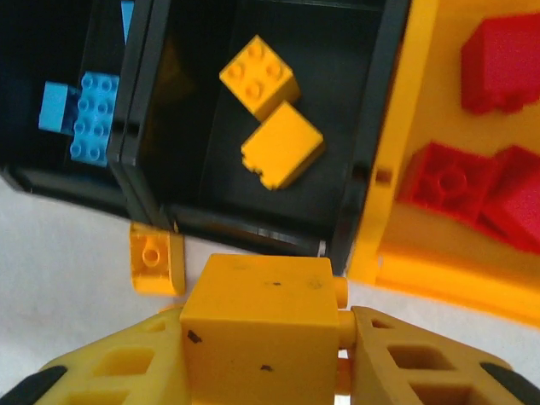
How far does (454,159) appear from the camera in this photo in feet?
0.548

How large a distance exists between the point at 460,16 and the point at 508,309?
167 millimetres

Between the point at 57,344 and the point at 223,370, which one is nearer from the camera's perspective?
the point at 223,370

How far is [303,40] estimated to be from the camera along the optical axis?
0.731 ft

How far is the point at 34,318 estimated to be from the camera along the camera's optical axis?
27.5 cm

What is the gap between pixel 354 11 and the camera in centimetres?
21.5

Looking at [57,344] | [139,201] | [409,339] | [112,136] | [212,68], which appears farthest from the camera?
[57,344]

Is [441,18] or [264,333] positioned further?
[441,18]

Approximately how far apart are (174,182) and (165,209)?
0.018 m

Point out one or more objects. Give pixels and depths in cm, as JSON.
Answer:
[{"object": "yellow-orange brick", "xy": [256, 296], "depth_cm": 8.1}, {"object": "yellow-orange bin", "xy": [398, 151], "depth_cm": 13.7}]

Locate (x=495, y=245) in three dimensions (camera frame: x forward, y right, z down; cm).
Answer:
(19.8, 13.3, 2.6)

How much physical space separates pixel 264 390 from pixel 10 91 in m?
0.245

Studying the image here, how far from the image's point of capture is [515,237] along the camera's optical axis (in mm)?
165

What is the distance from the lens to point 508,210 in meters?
0.149

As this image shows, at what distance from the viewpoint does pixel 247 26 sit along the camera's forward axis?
0.231 m

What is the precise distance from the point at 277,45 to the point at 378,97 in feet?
0.375

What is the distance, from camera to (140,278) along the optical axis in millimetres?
227

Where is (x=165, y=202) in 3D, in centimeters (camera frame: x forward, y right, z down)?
(19.4, -6.1, 0.0)
